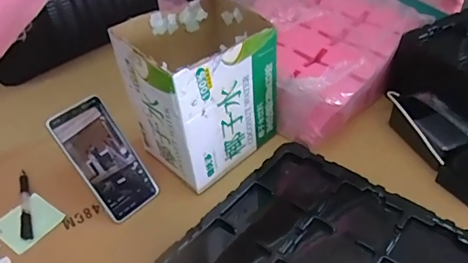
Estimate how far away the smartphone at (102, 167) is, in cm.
58.3
